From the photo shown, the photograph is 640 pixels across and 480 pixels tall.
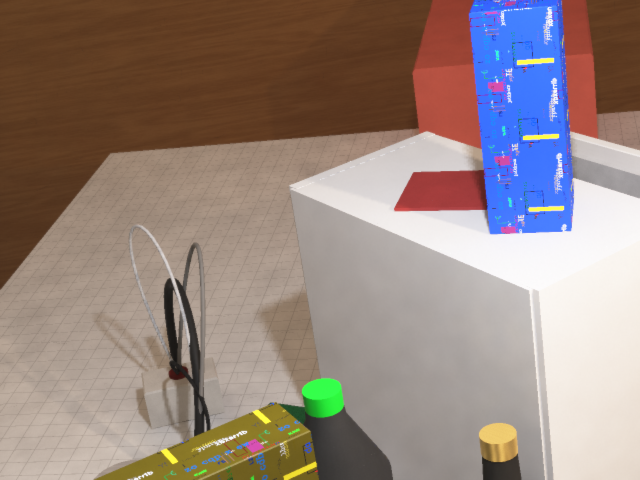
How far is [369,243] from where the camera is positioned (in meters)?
1.181

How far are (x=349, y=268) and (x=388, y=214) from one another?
0.259 feet

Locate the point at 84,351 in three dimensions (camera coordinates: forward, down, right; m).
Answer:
(1.743, 0.153, -0.322)

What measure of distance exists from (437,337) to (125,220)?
110.6 centimetres

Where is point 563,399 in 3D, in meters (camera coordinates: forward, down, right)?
(1.055, 0.132, 0.202)

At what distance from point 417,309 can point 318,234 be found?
0.153 meters

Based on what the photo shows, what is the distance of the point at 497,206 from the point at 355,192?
187 mm

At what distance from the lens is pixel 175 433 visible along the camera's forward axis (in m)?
1.520

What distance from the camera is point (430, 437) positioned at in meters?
1.214

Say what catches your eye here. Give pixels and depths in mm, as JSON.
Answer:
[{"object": "tile", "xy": [444, 191], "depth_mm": 1201}]

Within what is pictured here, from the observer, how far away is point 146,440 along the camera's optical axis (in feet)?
4.971

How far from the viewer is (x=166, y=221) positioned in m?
2.122

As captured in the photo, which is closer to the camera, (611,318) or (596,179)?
(611,318)

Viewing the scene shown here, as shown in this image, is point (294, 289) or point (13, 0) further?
point (13, 0)

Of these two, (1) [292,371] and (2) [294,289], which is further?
(2) [294,289]

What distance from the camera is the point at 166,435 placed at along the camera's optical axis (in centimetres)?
151.9

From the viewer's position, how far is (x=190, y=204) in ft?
7.136

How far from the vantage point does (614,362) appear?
1080 mm
